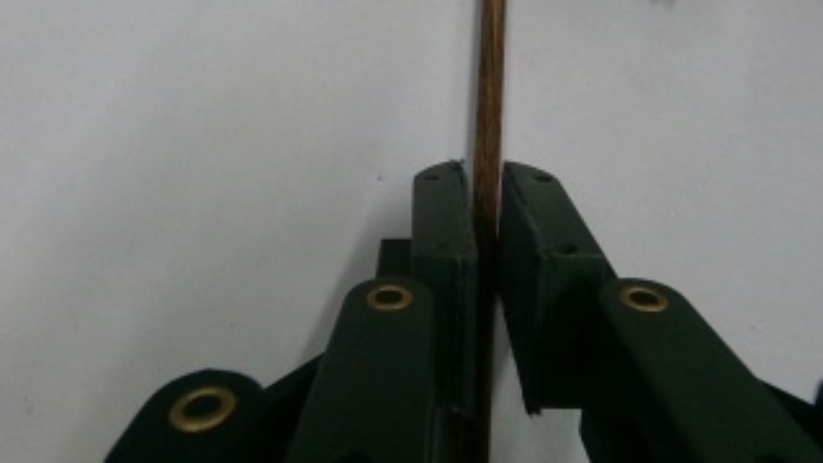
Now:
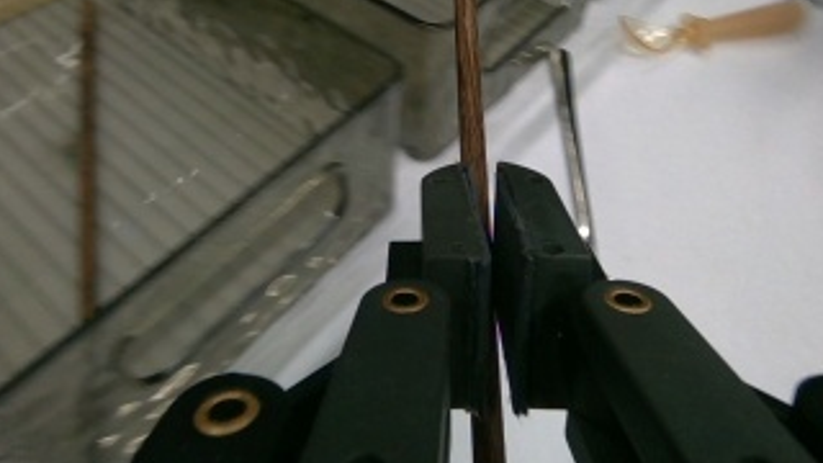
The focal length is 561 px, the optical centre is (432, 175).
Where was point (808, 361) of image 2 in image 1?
out of view
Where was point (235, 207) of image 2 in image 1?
out of view
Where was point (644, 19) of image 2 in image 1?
out of view
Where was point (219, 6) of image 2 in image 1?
out of view
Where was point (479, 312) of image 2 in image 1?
on the gripper
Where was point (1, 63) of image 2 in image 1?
out of view
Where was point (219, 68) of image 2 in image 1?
out of view
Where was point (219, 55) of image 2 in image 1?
out of view
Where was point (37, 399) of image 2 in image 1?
out of view
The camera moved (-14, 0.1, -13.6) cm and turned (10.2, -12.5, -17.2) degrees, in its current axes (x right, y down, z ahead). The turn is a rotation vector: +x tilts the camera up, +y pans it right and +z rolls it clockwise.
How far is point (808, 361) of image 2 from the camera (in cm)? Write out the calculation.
In image 1: out of view, so can't triangulate
Estimated depth: about 21.5 cm
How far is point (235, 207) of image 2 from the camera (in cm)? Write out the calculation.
In image 1: out of view, so can't triangulate
Estimated depth: about 14.9 cm
